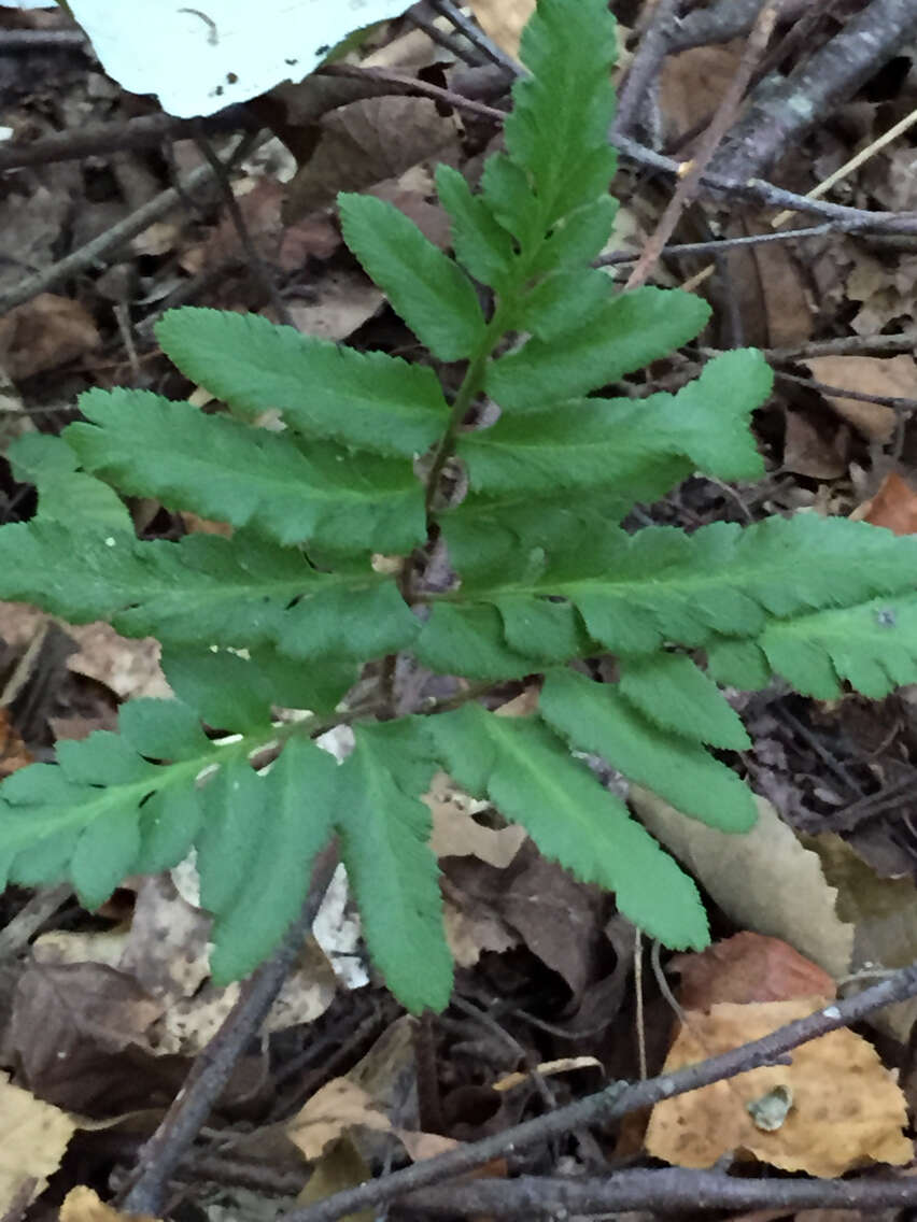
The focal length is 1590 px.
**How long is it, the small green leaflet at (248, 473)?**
1.9 inches

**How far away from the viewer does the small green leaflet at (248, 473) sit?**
8.1 inches

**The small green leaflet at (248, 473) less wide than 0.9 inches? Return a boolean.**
true

